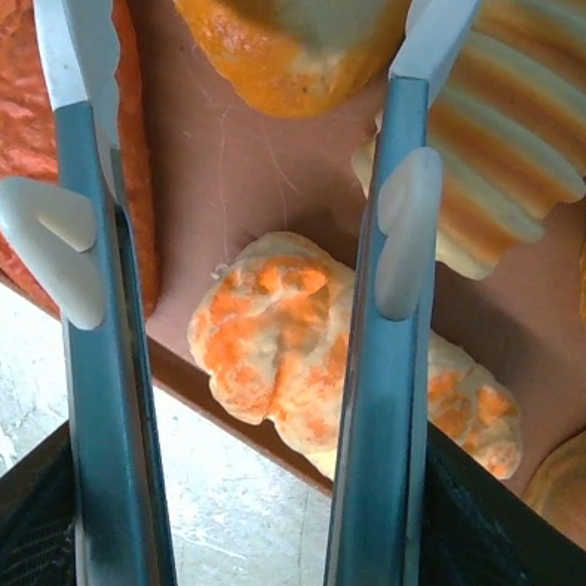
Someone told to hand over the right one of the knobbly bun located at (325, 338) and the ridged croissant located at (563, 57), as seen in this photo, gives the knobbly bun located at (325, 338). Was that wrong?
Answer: yes
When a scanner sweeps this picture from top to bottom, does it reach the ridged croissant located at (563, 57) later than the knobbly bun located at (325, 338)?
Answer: no
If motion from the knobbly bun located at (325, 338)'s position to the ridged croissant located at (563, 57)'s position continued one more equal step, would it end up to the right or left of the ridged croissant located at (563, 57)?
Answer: right
